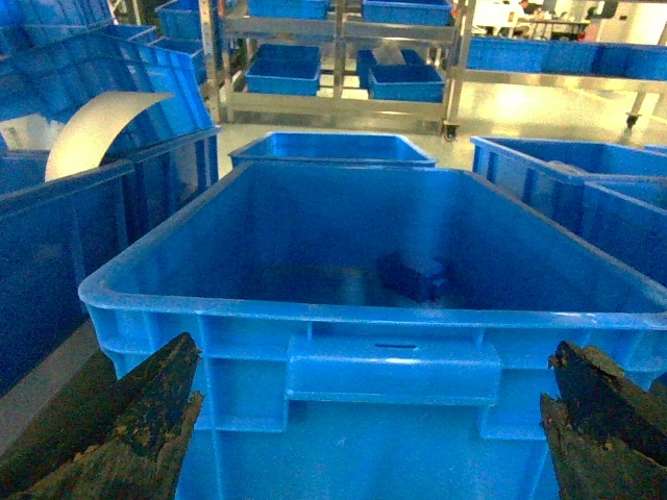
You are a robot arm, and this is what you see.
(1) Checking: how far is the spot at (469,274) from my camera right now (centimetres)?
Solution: approx. 53 cm
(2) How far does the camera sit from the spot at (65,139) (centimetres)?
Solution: approx. 52 cm
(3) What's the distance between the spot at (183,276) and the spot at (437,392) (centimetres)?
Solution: approx. 21 cm
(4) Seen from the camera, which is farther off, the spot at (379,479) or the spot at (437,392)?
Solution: the spot at (379,479)
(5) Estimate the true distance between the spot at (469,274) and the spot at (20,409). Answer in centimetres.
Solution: approx. 47 cm
